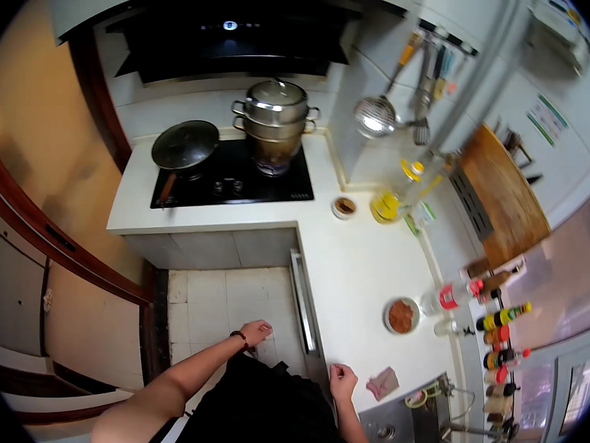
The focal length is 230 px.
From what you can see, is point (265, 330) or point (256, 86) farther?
point (256, 86)

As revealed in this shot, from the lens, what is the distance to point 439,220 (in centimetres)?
85.1

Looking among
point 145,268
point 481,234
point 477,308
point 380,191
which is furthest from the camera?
point 145,268

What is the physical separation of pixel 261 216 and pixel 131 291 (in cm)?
106.7

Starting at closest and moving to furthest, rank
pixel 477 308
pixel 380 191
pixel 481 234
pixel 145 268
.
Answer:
1. pixel 481 234
2. pixel 477 308
3. pixel 380 191
4. pixel 145 268

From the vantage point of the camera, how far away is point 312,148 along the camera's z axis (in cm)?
116.0

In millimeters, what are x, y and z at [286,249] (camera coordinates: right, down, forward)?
(-50, 157, 1262)

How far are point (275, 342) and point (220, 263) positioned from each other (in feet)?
2.101

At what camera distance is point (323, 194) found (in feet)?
3.381

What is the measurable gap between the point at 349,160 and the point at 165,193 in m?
0.813

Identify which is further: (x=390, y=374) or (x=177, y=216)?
(x=177, y=216)

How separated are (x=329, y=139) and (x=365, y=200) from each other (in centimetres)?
42.8

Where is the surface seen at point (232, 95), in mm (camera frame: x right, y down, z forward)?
(-320, -631, 986)

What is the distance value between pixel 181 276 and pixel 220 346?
1.222 metres

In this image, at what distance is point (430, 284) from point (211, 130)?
1.198 m

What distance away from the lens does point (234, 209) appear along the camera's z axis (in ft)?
3.101

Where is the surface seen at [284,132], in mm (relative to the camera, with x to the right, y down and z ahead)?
(-43, -351, 847)

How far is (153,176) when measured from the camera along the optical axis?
957 mm

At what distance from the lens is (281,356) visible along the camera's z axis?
1.308 meters

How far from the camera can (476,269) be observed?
72.6cm

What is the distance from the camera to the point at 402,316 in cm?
73.8

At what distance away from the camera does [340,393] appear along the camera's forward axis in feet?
1.600

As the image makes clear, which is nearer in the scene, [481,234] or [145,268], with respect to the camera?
[481,234]
